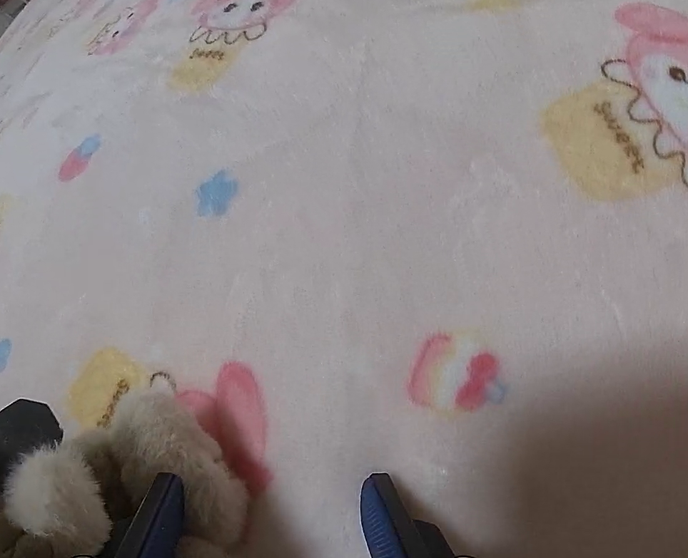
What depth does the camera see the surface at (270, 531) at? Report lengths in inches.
3.8 in
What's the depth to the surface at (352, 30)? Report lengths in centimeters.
14.5 cm
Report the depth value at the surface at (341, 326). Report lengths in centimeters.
11.1 cm
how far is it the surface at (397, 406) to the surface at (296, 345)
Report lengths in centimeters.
3.2 cm
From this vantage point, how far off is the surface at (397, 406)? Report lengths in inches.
3.9 in
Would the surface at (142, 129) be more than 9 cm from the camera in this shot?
yes
